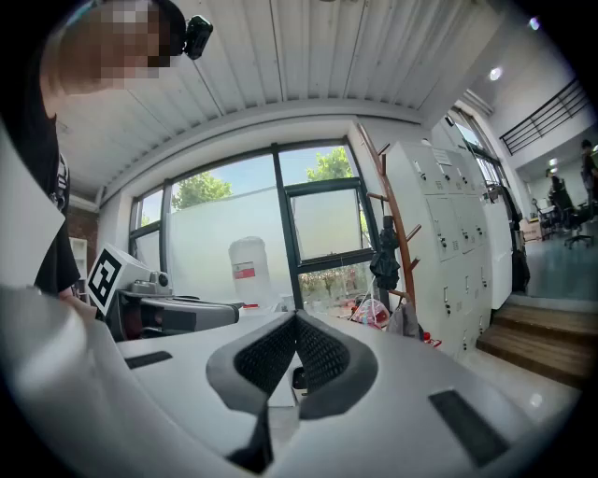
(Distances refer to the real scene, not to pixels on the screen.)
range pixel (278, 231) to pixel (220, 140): 1.25m
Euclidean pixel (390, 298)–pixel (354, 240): 0.74m
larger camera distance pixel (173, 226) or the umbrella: pixel (173, 226)
